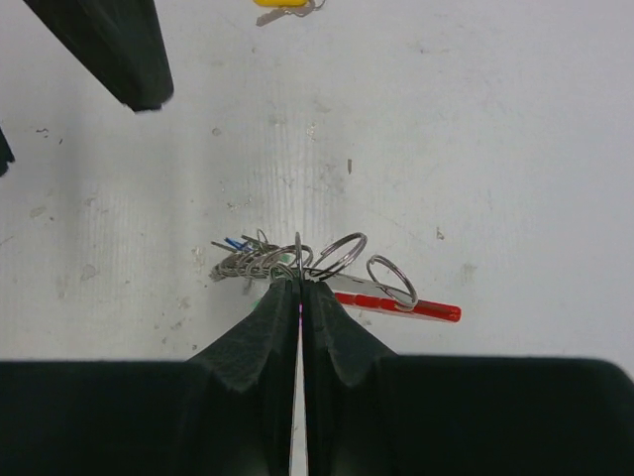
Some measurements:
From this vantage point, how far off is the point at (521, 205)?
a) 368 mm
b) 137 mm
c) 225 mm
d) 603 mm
a)

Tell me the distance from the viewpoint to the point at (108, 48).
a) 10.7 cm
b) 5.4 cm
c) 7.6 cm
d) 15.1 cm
c)

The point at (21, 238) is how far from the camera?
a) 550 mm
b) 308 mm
b)

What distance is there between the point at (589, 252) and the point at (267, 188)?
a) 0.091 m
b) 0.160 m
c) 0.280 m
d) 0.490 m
c)

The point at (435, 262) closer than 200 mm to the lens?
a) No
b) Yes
a)

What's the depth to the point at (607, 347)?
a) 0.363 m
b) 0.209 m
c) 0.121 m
a)

